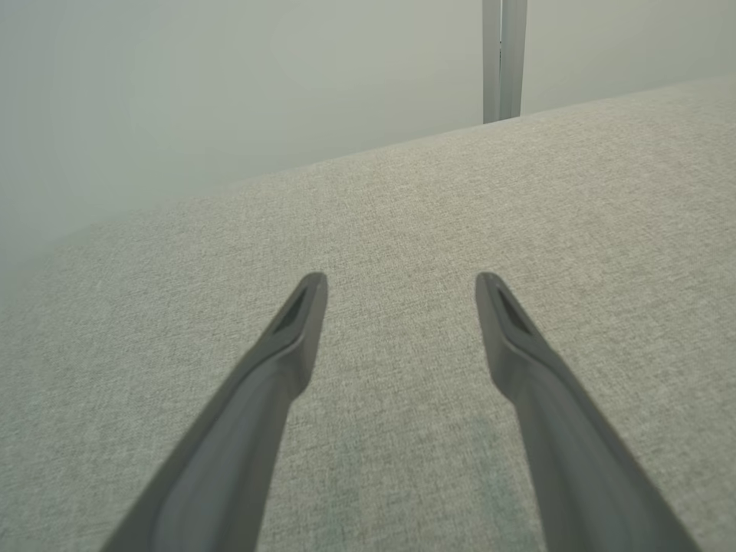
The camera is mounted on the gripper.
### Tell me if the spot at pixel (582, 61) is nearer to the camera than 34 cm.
No.

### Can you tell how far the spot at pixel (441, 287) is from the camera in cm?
18.7 cm.

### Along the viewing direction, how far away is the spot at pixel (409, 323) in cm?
17.5 cm.

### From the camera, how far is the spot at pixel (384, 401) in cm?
15.0 cm.

